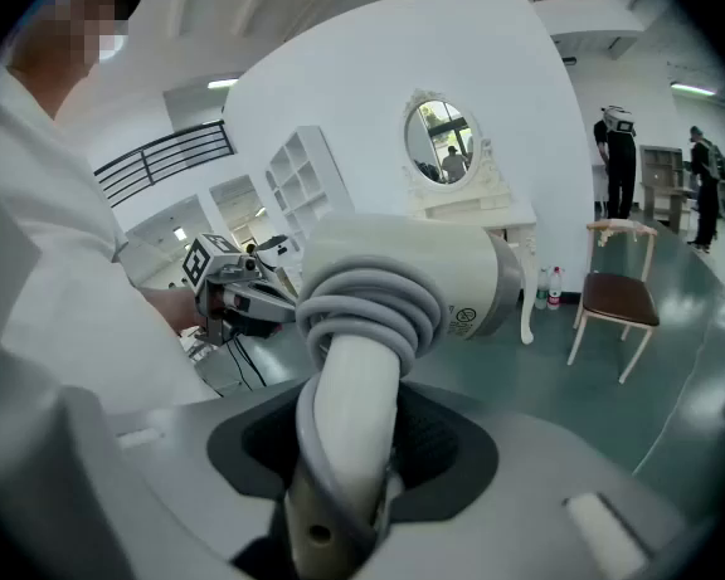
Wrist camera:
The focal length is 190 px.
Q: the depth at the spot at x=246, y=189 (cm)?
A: Approximately 312.5 cm.
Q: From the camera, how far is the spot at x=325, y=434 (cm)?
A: Approximately 6.1 cm.
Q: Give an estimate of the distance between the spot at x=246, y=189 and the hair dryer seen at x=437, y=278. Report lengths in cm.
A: Approximately 430.0 cm.
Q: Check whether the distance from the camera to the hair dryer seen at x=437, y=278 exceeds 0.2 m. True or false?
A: False.
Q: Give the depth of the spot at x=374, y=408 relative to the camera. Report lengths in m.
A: Approximately 0.067 m.
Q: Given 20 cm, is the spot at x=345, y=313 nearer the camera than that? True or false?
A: True.
